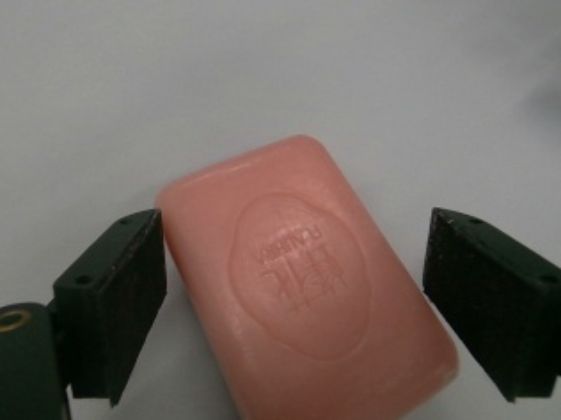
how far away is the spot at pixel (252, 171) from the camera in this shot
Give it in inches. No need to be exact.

4 inches.

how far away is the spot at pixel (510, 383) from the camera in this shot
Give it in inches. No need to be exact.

3 inches.

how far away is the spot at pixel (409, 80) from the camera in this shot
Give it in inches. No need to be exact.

6 inches.

